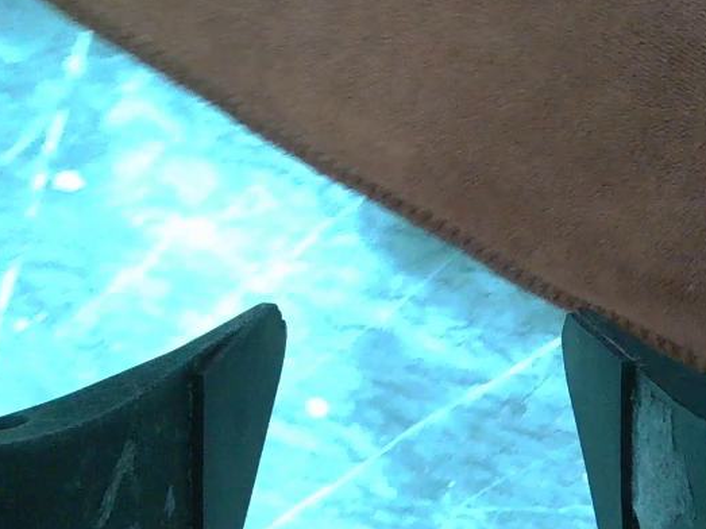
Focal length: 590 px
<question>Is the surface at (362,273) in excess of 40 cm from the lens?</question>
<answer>no</answer>
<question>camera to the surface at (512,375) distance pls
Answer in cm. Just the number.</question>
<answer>18.9</answer>
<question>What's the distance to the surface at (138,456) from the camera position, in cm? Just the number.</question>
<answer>8.5</answer>
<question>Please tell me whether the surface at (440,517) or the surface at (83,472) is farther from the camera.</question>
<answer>surface at (440,517)</answer>
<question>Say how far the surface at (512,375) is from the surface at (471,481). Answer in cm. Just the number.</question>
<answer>4.5</answer>
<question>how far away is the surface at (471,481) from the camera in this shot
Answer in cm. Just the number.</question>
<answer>20.6</answer>
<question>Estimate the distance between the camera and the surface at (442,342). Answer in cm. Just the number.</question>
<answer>19.2</answer>
